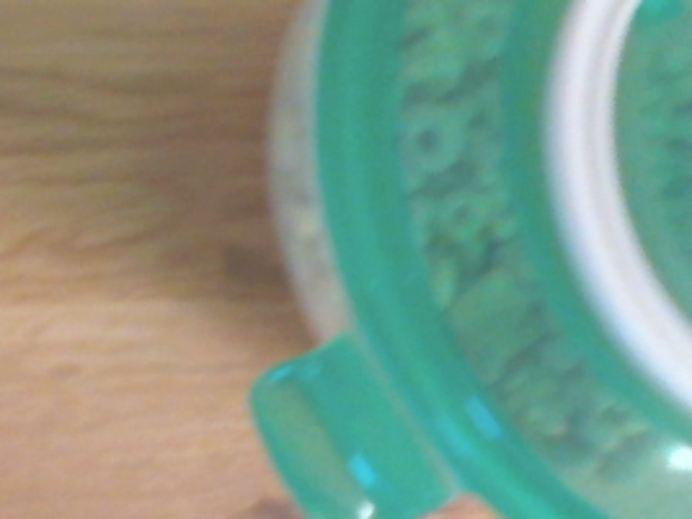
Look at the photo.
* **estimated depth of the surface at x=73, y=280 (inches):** 13
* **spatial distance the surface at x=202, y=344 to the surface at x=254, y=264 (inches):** 1
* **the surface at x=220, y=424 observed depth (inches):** 14
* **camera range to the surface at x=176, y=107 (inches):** 14
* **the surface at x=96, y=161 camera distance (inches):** 13
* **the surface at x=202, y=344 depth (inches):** 14
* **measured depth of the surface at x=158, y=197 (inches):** 14
